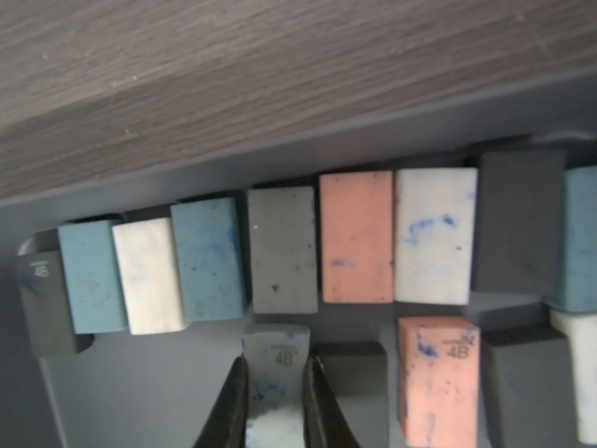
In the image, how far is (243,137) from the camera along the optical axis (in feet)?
0.334

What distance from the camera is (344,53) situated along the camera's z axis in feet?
0.318

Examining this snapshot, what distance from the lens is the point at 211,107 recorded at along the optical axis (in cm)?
10.1

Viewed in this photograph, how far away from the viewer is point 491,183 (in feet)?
0.288

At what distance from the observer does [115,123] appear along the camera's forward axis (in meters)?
0.104

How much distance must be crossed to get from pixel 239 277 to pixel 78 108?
0.100 metres

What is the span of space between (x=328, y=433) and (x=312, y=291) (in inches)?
1.58

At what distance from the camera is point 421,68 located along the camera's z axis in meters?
0.096

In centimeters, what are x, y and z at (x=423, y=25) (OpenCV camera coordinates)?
(4.5, -6.7, 9.5)

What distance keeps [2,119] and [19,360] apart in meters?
0.106

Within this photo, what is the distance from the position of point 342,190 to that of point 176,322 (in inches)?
3.21

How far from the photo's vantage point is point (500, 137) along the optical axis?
0.093 metres

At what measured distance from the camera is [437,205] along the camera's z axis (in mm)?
89

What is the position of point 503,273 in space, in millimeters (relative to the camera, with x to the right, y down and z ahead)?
(69, 16, 90)
